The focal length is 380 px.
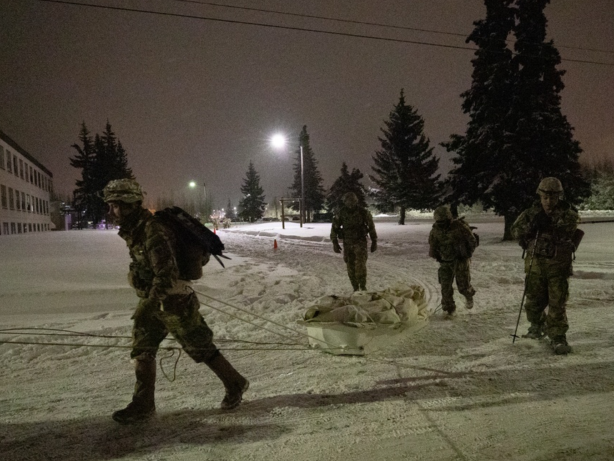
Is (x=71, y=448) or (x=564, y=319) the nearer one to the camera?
(x=71, y=448)

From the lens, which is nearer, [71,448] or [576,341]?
[71,448]

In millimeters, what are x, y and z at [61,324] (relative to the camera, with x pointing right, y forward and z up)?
(-3780, 5820, -1454)

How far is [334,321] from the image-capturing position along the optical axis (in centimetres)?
462

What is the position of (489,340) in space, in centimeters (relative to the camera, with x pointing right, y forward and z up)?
(241, 518, -146)

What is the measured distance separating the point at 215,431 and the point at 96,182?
7176 centimetres

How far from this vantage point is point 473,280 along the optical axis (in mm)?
9765

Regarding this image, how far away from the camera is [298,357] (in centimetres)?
463

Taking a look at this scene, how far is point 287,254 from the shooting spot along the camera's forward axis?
16858mm

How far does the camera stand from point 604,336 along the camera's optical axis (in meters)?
5.19

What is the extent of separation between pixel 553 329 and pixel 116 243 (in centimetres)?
1718

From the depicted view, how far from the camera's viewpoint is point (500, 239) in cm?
2168

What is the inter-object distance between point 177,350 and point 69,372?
1.24m

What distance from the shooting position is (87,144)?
226 ft

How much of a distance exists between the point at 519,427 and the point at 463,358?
1.48 m

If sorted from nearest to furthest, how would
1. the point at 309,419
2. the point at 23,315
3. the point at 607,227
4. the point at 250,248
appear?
the point at 309,419 < the point at 23,315 < the point at 250,248 < the point at 607,227

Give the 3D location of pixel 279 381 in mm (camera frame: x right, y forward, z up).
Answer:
(-288, 4000, -1568)

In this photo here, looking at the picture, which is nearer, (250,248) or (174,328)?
(174,328)

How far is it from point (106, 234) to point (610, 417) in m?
28.7

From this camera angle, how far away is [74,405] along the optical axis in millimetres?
3500

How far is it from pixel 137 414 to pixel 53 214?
83158 mm

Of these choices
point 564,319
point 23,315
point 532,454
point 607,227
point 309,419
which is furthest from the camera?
point 607,227

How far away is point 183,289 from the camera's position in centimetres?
324
